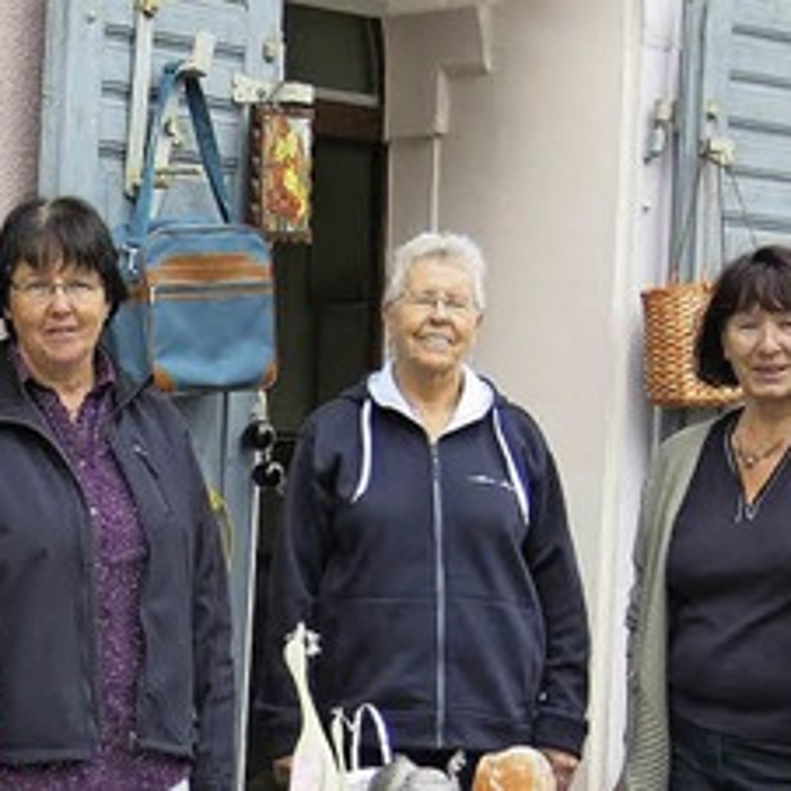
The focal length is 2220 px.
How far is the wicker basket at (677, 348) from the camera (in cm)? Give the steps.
Endpoints: (691, 281), (691, 409)
Actual size ≈ 32.1 cm
Apparent size = 409 - 281 = 128 px
Depth = focal length · actual size / apparent size = 2220 · 32.1 / 128 = 556.7 cm
